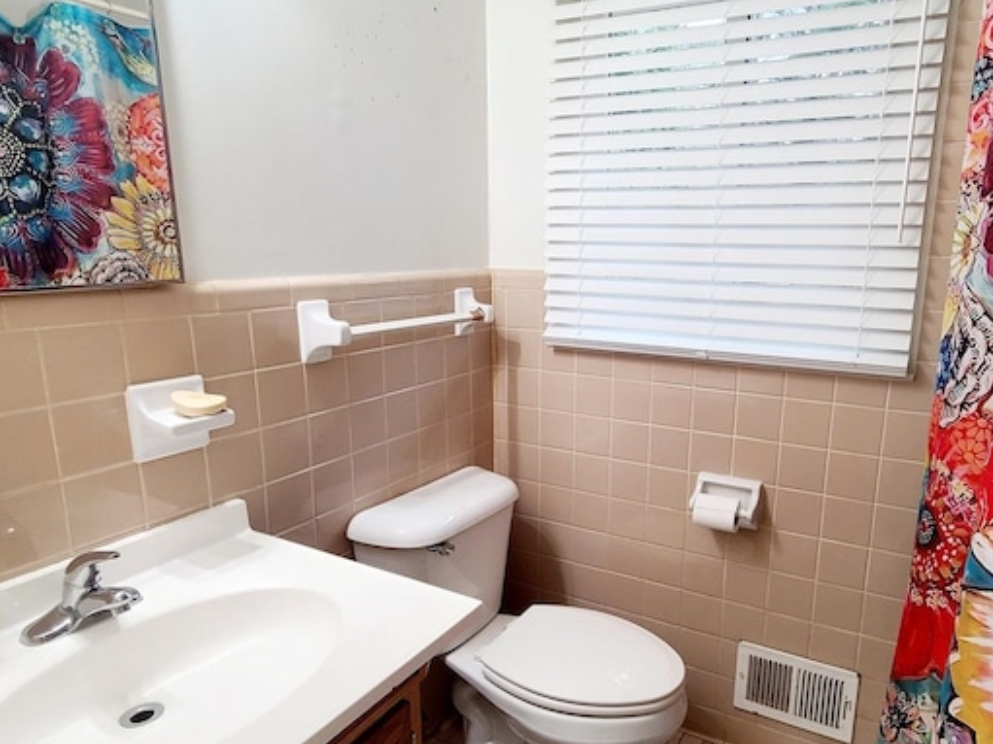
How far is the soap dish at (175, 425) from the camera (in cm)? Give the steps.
Edge pixels: (128, 430), (234, 411)
Real size ≈ 17.2 cm
Apparent size = sqrt((234 - 128)^2 + (430 - 411)^2) = 108 px
Focal length ≈ 630 px
Depth = focal length * real size / apparent size = 630 * 17.2 / 108 = 100.3 cm
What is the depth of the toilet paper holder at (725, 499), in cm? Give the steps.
Edge pixels: (688, 503), (762, 503)
Real size ≈ 18.5 cm
Apparent size = 762 - 688 = 74 px
Depth = focal length * real size / apparent size = 630 * 18.5 / 74 = 157.5 cm
